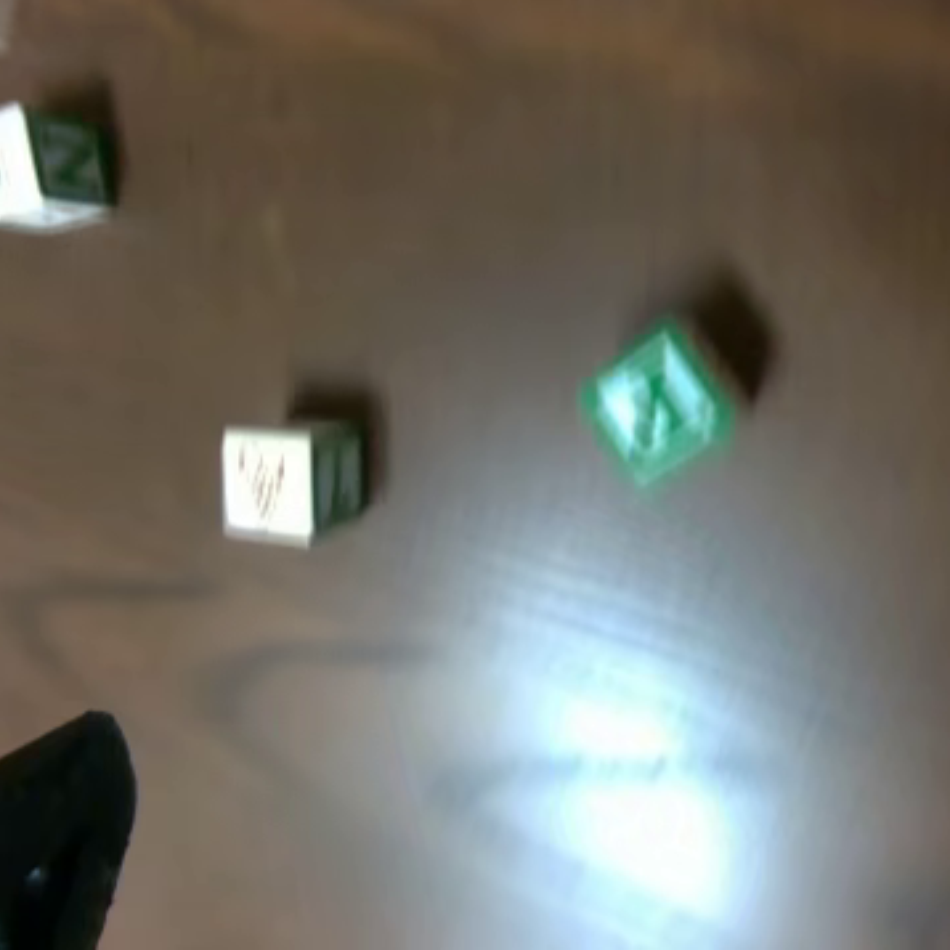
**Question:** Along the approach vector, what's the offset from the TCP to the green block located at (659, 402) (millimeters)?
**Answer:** 124 mm.

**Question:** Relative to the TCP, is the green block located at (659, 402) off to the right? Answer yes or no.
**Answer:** Yes.

